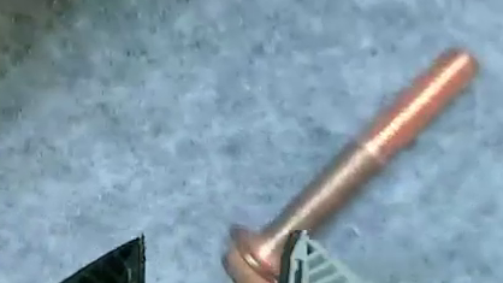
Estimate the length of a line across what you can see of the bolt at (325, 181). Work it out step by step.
Physical span ≈ 7.7 cm
Edge pixels: (232, 279), (454, 48)
Span in the image = √((454 − 232)² + (279 − 48)²) = 320 px
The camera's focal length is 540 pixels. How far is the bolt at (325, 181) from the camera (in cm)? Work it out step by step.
Distance from the camera = focal length × physical span ÷ span in the image = 540 × 7.7 ÷ 320 = 13.0 cm
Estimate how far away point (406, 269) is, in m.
0.147
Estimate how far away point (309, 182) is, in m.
0.137
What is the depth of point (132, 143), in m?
0.134
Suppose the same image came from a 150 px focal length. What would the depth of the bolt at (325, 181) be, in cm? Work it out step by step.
Distance from the camera = focal length × physical span ÷ span in the image = 150 × 7.7 ÷ 320 = 3.6 cm
